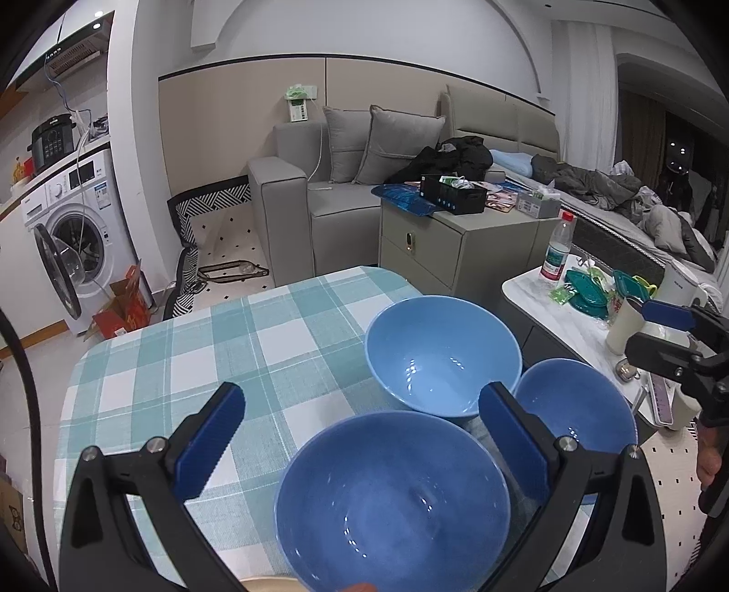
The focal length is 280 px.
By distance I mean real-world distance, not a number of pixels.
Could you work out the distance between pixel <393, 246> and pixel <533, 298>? Around 19.8 in.
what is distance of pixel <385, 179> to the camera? Roughly 54.0 in.
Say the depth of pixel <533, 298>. Around 24.3 in.
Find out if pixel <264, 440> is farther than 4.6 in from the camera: yep
